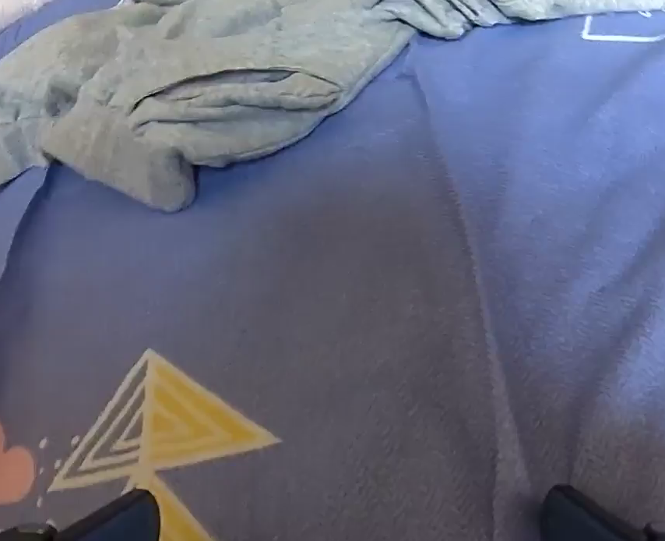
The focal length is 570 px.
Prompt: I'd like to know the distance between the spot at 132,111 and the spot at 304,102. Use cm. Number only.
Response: 8.2

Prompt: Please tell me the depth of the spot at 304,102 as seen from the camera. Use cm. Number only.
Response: 26.1

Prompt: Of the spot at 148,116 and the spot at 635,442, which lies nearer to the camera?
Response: spot at 635,442

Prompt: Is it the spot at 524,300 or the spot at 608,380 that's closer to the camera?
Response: spot at 608,380

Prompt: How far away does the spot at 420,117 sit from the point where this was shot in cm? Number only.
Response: 25.8

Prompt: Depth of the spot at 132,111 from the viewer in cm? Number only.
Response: 26.2

